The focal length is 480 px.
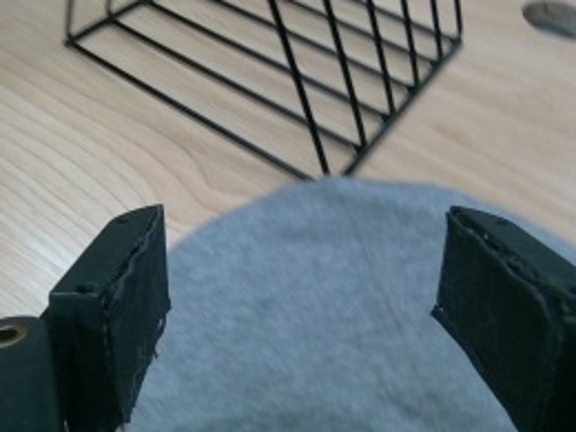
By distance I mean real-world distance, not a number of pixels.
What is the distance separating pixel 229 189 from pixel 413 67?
0.136 metres

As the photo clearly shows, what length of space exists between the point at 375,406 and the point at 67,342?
5.32 inches

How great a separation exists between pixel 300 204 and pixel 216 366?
7.8 centimetres

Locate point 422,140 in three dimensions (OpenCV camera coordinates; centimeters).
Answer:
(7.1, -4.0, 25.9)

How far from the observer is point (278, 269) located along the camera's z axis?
0.665 ft

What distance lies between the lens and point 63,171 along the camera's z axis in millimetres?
228

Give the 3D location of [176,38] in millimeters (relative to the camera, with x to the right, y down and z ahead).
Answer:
(-70, -111, 296)

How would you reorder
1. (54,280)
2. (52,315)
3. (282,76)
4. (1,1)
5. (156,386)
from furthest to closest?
(1,1)
(282,76)
(54,280)
(156,386)
(52,315)

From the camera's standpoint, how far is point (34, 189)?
220 mm

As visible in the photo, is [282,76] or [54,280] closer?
[54,280]

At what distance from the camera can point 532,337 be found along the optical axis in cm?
7.3

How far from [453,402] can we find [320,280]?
66 mm

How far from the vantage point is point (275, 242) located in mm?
208

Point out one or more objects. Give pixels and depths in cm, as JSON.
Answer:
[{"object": "grey beanie", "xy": [326, 331], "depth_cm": 19.0}]

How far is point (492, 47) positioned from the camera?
314mm

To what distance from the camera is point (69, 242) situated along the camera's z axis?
20.5 cm

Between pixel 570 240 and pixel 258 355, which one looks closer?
pixel 258 355

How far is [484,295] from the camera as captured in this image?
86 mm
